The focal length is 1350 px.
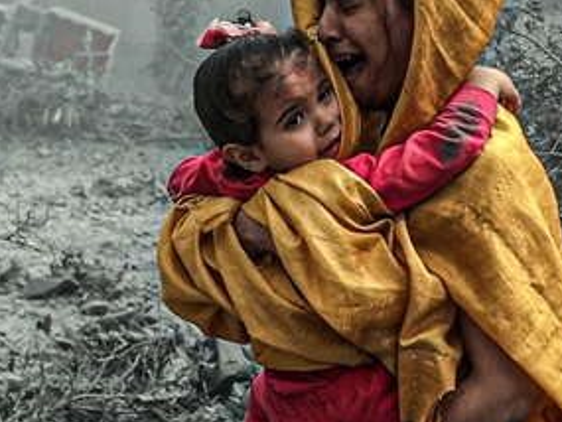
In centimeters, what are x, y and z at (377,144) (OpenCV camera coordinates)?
(13, -9, 184)

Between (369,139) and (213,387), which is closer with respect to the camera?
(369,139)

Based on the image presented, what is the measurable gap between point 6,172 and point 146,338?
16.0ft

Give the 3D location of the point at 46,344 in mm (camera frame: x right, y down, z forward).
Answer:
(-1018, 578, 5974)

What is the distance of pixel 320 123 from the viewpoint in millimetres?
1762

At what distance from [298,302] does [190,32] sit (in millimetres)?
12395

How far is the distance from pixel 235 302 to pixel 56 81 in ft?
35.5

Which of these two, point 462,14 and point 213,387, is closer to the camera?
point 462,14

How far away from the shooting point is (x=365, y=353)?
5.68 ft

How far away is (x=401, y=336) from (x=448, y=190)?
0.19 meters

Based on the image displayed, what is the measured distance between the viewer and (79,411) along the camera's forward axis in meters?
4.94

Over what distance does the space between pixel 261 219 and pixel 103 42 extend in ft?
40.7

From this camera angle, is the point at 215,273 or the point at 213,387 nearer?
the point at 215,273

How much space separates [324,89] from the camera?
178 centimetres

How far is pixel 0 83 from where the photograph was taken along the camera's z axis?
12.9m

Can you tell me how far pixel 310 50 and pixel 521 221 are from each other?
0.36m

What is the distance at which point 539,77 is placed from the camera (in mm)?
5082

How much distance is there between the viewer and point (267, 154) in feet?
5.78

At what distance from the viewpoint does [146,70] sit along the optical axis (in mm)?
14135

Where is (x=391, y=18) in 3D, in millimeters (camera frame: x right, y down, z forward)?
(146, -254, 1761)

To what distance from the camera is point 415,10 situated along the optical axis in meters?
1.70
